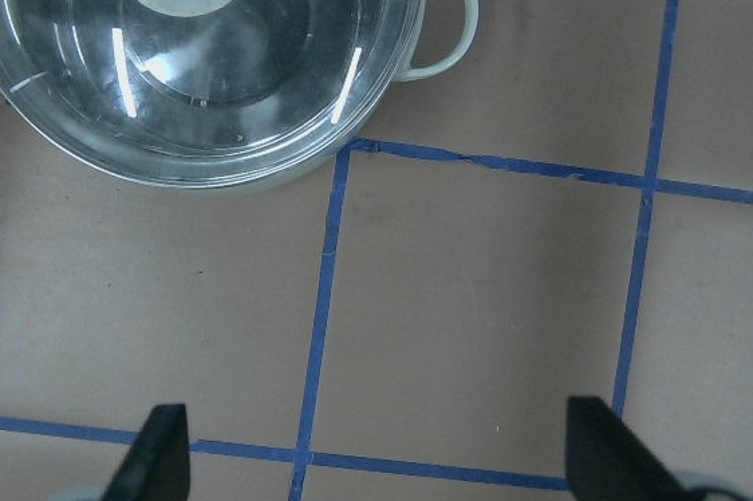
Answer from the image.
Tell me whether the lid at pixel 197,28 is left or right of the end effector.
left
Distance from the jaw tips to the lid at pixel 197,28 along the approach axis (centimeters)?
27.1
